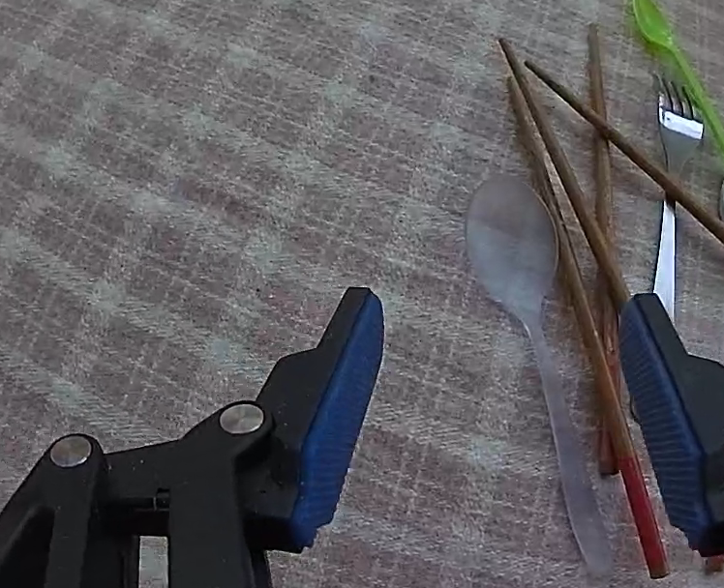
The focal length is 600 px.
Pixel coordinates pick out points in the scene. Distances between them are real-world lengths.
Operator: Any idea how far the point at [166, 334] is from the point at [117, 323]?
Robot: 0.019m
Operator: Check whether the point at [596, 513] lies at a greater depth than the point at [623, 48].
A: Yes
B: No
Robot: B
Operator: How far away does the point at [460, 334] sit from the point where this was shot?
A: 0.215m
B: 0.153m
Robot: A
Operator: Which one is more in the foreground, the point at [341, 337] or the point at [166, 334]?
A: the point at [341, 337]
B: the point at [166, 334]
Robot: A
